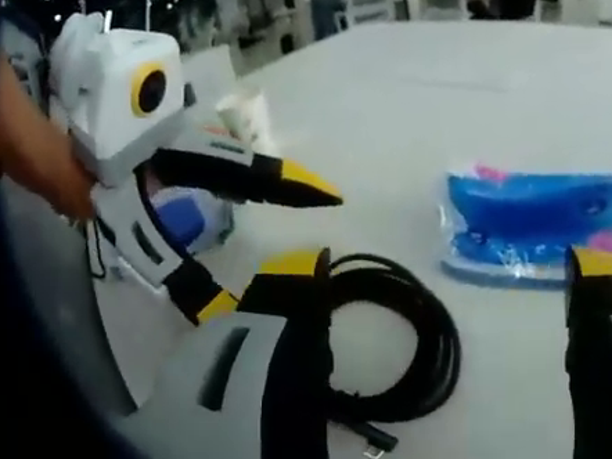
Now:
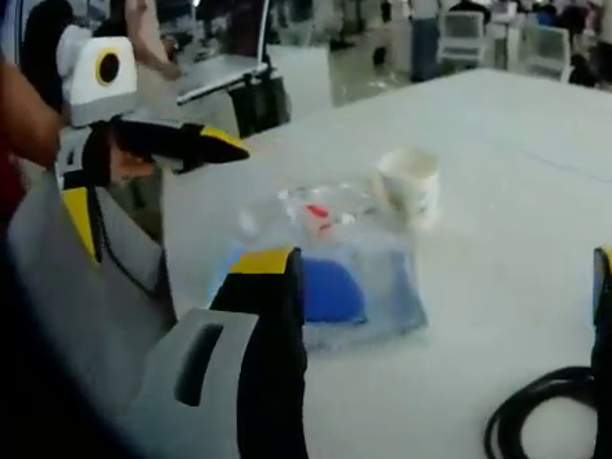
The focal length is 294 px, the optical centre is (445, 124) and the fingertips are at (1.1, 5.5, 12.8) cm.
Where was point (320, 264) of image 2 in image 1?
[180, 204]
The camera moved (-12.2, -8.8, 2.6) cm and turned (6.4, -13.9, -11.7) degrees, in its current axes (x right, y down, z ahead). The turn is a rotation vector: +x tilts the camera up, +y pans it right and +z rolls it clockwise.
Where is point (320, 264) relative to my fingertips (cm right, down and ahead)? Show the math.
Same point in image 1: (180, 204)
Lens distortion: too large to triangulate
Depth by eye ≈ 25.2 cm
Right of the camera ≈ -12.5 cm
Down from the camera ≈ 14.1 cm
From the fingertips = (right, down, depth) - fingertips = (-12.5, 14.1, 25.2) - (1.1, 5.5, 12.8) = (-13.6, 8.6, 12.4) cm
Between the fingers? no
